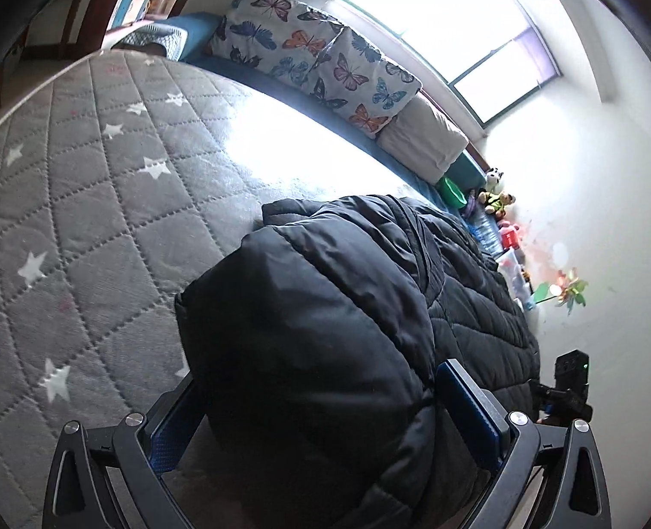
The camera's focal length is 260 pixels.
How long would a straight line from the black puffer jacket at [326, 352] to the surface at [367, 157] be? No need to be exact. About 46 centimeters apart.
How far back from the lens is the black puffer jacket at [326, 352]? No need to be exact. That's 8 centimeters.
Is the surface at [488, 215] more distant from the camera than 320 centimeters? No
